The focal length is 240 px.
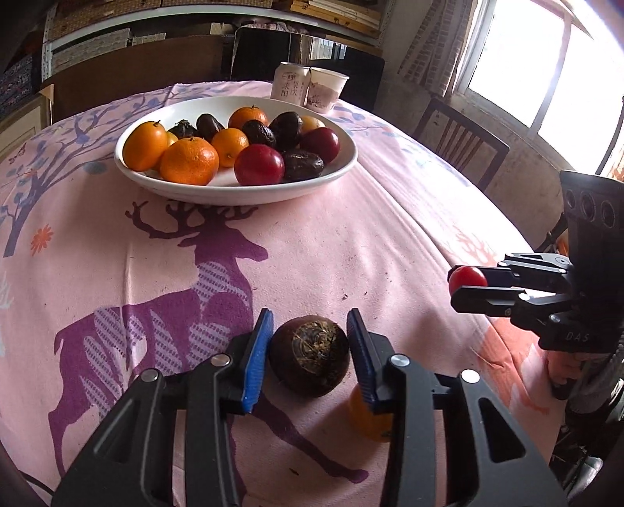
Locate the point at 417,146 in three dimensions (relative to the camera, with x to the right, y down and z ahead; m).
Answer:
(0.201, -0.203, 0.377)

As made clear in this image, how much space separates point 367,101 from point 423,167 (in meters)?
1.312

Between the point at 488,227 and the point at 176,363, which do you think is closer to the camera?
the point at 176,363

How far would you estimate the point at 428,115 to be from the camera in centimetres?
71.2

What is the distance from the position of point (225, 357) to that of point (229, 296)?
60 millimetres

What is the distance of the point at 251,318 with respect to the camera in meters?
0.130

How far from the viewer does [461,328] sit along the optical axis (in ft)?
0.500

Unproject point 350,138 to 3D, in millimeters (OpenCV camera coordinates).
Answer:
(47, -134, 247)

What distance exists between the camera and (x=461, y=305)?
12.8cm

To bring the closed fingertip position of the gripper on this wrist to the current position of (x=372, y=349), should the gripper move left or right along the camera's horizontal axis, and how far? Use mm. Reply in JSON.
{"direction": "right", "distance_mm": 25}

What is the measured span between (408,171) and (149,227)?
12.34 inches

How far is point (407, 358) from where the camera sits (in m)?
0.077

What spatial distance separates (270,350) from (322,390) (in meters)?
0.031

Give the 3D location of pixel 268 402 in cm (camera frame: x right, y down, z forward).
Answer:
(-2.0, 7.2, 10.2)

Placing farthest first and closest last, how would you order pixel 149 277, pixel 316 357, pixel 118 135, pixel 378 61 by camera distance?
pixel 378 61 → pixel 118 135 → pixel 149 277 → pixel 316 357

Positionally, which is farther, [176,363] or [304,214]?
[304,214]

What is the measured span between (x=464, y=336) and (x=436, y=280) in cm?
5.4

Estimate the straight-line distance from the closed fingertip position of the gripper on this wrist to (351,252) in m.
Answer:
0.071

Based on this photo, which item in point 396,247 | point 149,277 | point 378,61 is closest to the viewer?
point 149,277

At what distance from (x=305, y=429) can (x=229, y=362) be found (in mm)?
57

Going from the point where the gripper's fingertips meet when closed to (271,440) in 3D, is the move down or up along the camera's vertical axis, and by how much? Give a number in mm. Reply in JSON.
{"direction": "down", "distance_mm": 54}

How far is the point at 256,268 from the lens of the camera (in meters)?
0.152

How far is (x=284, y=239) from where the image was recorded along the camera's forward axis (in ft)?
0.572

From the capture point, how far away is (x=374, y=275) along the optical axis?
0.172m

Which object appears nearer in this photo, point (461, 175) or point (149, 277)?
point (149, 277)

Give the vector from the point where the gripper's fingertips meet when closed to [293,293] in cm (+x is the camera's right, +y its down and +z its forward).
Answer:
(-0.9, -1.2, 1.7)

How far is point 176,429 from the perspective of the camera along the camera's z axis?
0.261 feet
